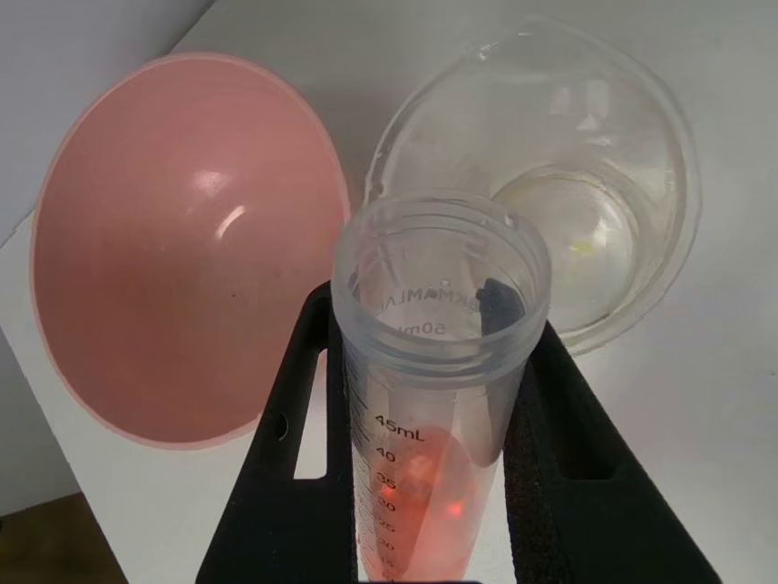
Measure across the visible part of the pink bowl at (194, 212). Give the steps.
Actual size ~ 15.1 cm
Edge pixels: (92, 413), (266, 71)
Apparent size = sqrt((266 - 92)**2 + (413 - 71)**2) = 384 px
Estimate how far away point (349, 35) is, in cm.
28.2
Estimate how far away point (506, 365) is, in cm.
9.3
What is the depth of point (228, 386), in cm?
26.6
